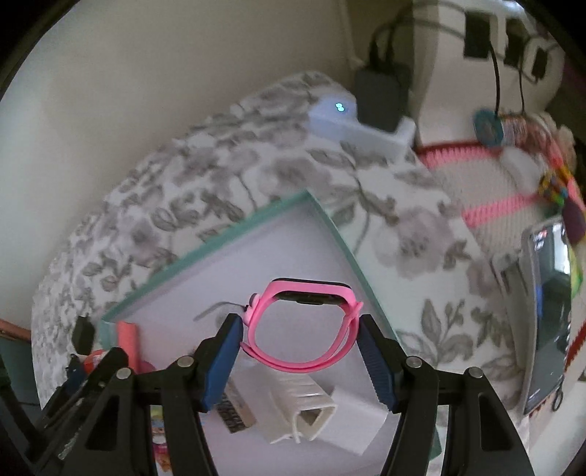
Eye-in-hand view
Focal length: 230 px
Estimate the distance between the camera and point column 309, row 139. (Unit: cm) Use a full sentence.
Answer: Point column 309, row 139 lies at roughly 23.5 centimeters from the camera.
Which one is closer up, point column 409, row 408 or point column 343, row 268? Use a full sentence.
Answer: Looking at point column 409, row 408 and point column 343, row 268, what sits nearer the lens is point column 409, row 408.
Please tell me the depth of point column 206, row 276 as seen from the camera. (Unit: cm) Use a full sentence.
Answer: Judging by eye, point column 206, row 276 is 20.3 centimeters from the camera.
